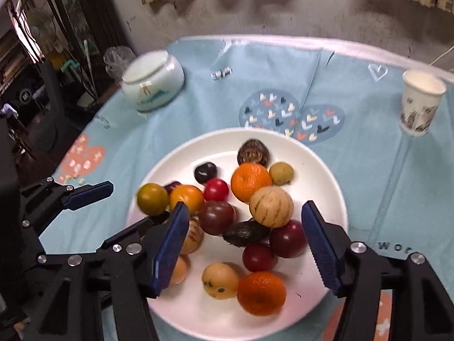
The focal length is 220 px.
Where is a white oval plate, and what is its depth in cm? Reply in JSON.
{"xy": [183, 306], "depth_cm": 18.4}
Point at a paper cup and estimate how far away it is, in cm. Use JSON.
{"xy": [423, 91], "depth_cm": 21.2}
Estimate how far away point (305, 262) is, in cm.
19.8
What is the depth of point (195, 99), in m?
0.397
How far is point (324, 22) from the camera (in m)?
0.789
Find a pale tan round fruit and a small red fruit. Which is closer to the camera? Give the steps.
Pale tan round fruit: pixel (272, 206), depth ≈ 18.6 cm
Small red fruit: pixel (217, 190), depth ≈ 24.5 cm
Comparison: 18.6 < 24.5
Closer: pale tan round fruit
